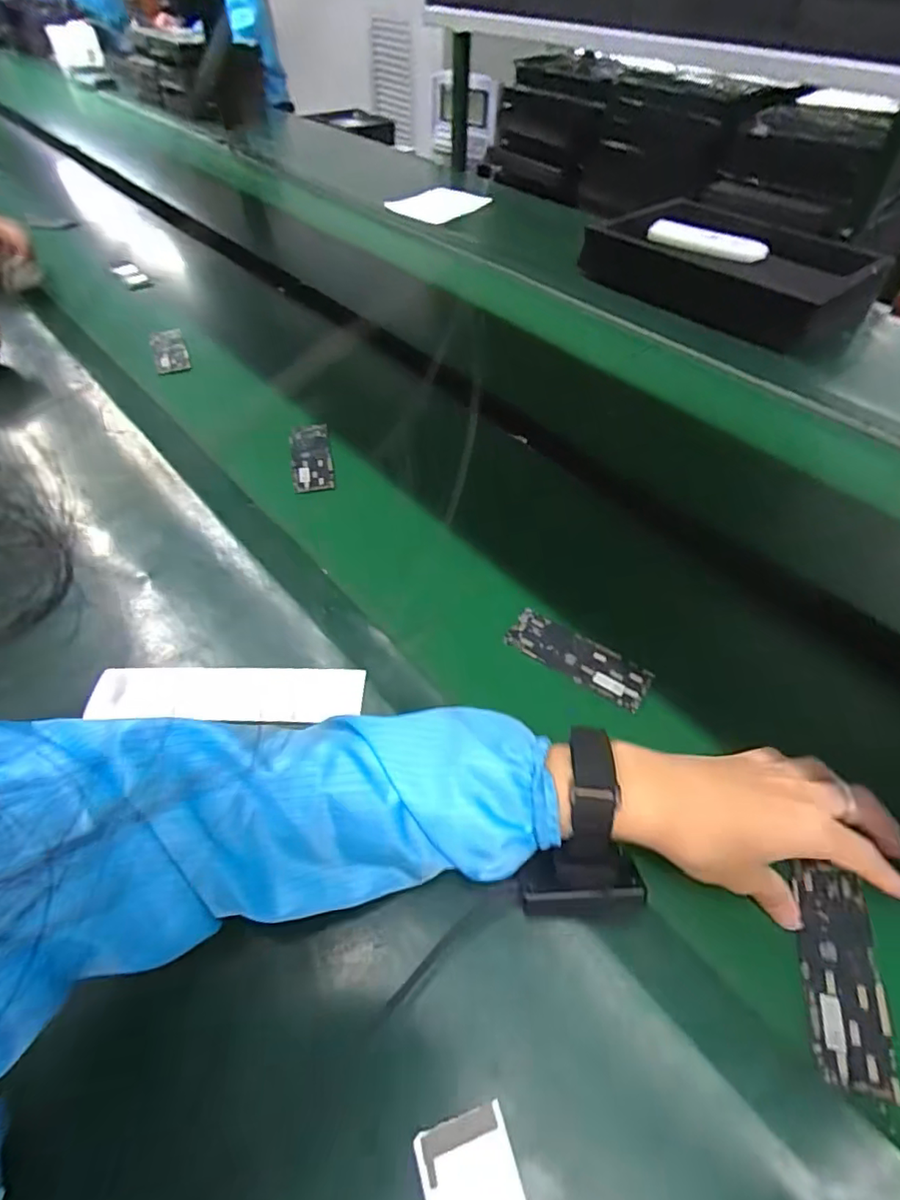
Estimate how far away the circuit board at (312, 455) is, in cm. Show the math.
Opposite edges: (306, 426), (315, 492)
True size ≈ 7.9 cm
Size in pixels = √((315 - 306)² + (492 - 426)²) = 67 px
Focal length ≈ 560 px
Depth = focal length · true size / size in pixels = 560 · 7.9 / 67 = 66.0 cm
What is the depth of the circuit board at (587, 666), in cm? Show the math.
Opposite edges: (514, 623), (646, 695)
True size ≈ 13.0 cm
Size in pixels = √((646 - 514)² + (695 - 623)²) = 150 px
Depth = focal length · true size / size in pixels = 560 · 13.0 / 150 = 48.5 cm
